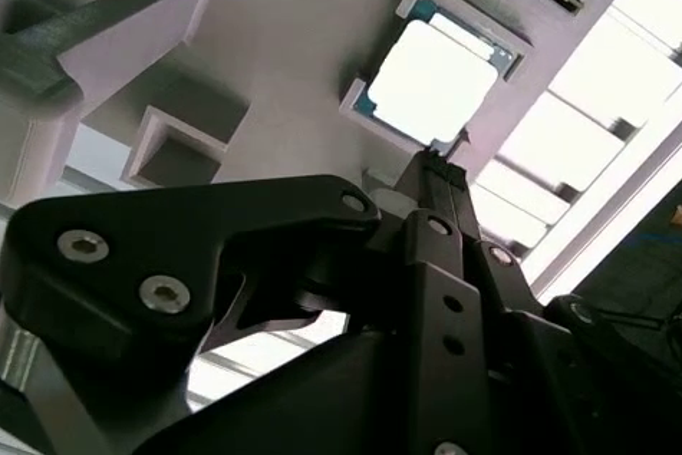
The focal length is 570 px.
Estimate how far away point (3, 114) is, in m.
0.108
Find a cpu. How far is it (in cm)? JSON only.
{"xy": [435, 81], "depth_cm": 22.9}
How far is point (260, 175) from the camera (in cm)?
26.8
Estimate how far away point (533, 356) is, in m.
0.093
